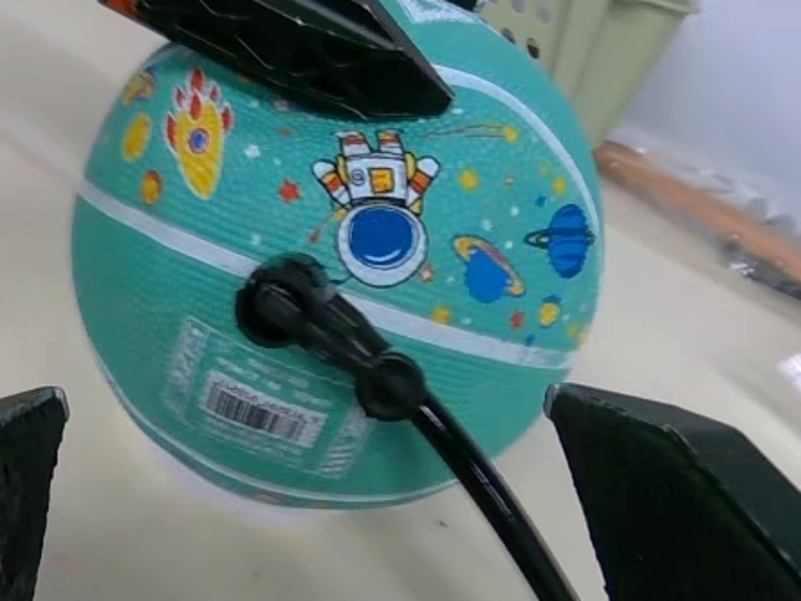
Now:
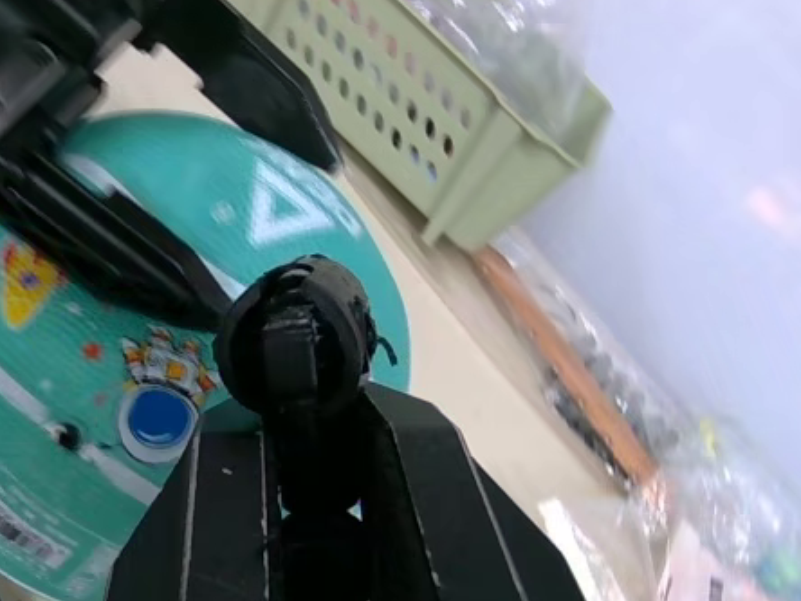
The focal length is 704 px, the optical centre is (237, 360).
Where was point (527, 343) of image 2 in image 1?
[690, 223]
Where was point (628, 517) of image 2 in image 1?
out of view
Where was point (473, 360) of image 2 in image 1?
[637, 252]
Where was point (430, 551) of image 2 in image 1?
on the gripper
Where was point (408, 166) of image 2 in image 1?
hidden
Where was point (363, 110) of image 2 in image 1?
hidden
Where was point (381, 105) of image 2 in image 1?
hidden
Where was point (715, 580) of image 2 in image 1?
out of view
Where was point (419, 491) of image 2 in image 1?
on the gripper
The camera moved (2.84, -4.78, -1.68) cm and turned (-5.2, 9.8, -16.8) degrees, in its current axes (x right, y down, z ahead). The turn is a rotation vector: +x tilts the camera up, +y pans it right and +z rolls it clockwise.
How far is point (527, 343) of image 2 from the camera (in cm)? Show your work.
Match in image 1: (690, 223)
Lens distortion: too large to triangulate
Depth ≈ 58.2 cm
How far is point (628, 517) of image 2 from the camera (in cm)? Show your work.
Match in image 1: out of view, so can't triangulate
Depth ≈ 49.0 cm
